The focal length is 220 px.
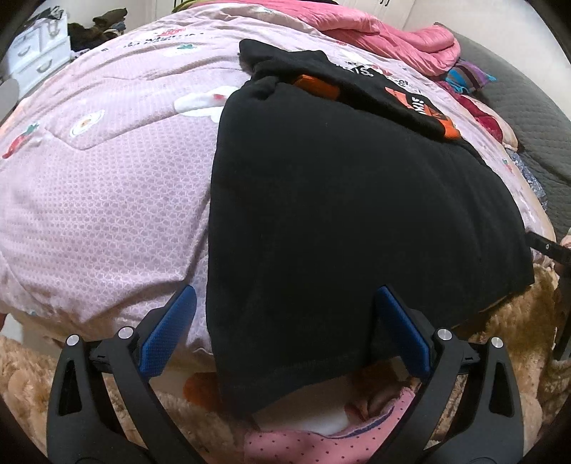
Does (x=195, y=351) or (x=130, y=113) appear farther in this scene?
(x=130, y=113)

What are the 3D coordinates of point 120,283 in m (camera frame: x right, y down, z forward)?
(-0.087, 0.030, 0.089)

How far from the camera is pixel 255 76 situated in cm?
18.5

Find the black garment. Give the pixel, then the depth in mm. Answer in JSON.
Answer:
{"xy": [357, 213], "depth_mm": 117}

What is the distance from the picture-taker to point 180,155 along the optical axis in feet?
0.386

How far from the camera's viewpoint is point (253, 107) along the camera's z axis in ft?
0.414

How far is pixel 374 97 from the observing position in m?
0.207

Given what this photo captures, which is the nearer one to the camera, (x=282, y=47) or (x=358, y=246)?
(x=358, y=246)

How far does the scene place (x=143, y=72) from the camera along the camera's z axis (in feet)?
0.608

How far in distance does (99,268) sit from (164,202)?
5.4cm

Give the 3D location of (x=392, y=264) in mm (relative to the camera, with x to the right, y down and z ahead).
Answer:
(60, 21, 112)

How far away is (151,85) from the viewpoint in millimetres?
162

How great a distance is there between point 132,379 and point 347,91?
0.909ft

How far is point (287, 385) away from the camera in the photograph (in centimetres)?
8.8

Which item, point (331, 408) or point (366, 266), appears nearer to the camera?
point (366, 266)

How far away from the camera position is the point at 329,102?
0.186 metres

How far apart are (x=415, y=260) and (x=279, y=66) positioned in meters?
0.211

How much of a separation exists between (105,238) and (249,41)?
32.8cm

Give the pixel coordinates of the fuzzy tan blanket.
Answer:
(36, 374)
